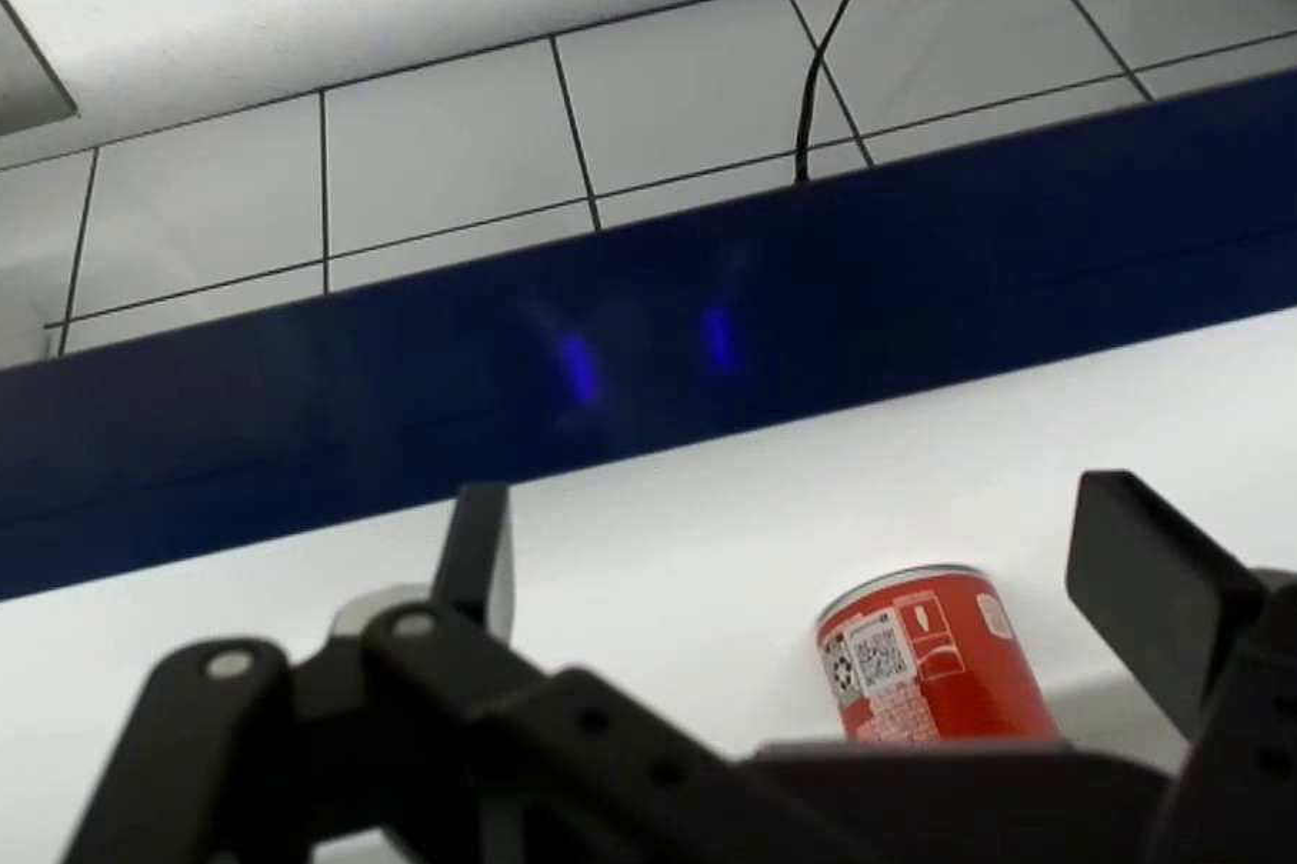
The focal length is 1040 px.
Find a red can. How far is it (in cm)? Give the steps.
Location: (932, 679)
Edge pixels: (835, 700), (1016, 642)
Span in pixels = sqrt((1016 - 835)**2 + (700 - 642)**2) = 190 px
Real span ~ 5.4 cm
Distance from the camera = focal length * real span / span in pixels = 1040 * 5.4 / 190 = 29.6 cm
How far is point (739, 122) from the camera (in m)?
0.80
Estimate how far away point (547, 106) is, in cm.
84.2
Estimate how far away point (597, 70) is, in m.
0.86
